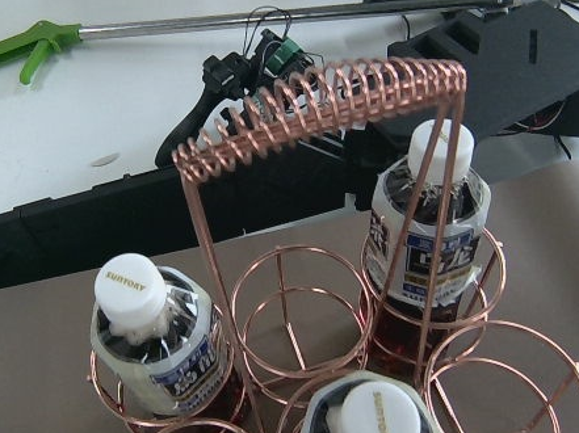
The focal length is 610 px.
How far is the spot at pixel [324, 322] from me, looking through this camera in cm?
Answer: 48.9 cm.
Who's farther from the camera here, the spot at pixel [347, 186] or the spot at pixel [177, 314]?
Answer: The spot at pixel [347, 186].
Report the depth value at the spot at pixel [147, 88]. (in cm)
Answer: 79.0 cm.
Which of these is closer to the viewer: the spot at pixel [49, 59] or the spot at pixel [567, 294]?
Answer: The spot at pixel [567, 294].
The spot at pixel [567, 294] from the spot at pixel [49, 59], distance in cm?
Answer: 70.6 cm.
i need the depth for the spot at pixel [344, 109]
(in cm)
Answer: 18.1 cm.
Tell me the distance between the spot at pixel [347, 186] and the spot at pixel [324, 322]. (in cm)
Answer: 15.8 cm.
